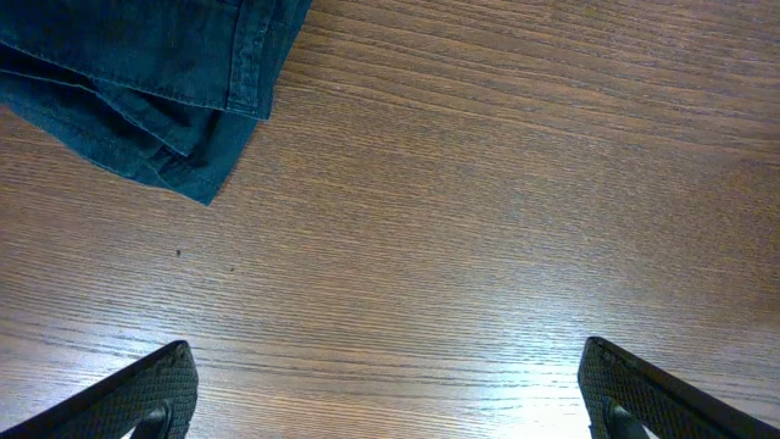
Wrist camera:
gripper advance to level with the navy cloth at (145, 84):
3.9 inches.
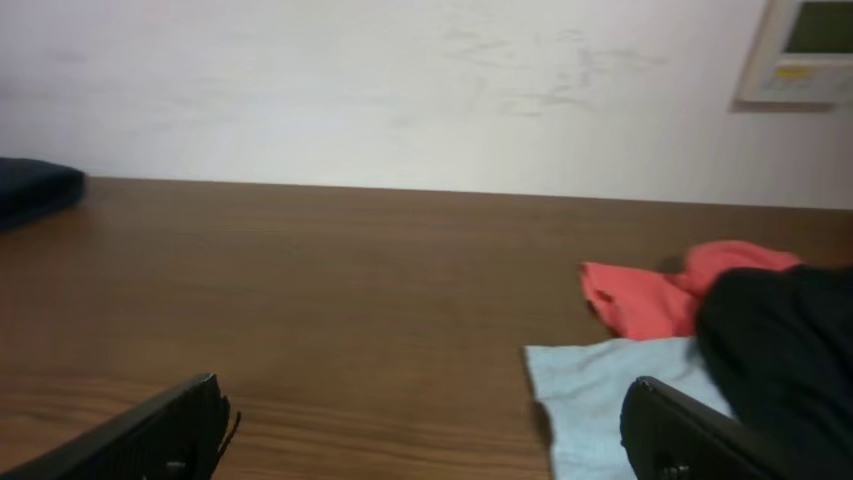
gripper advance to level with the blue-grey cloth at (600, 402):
5.9 inches.
